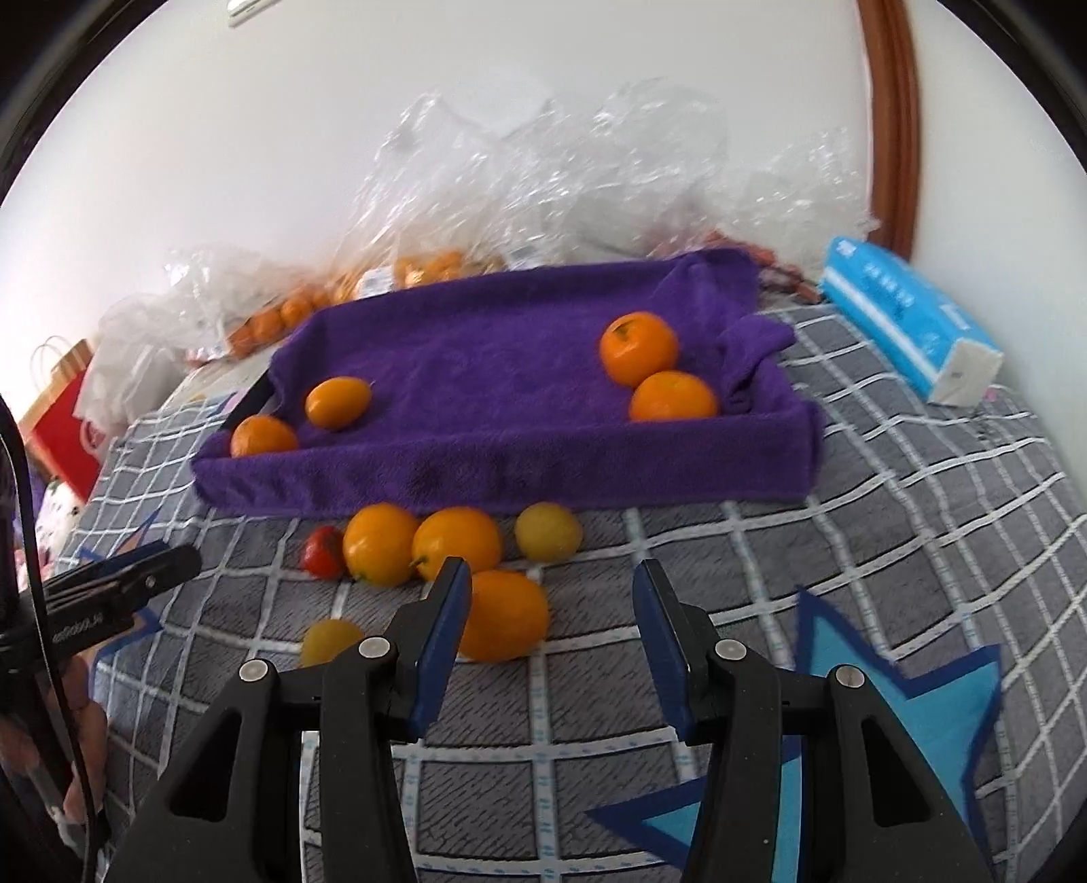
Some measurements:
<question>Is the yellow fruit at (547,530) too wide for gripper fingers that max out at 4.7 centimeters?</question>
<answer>Nope</answer>
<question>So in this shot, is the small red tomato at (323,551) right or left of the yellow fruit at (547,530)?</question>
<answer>Left</answer>
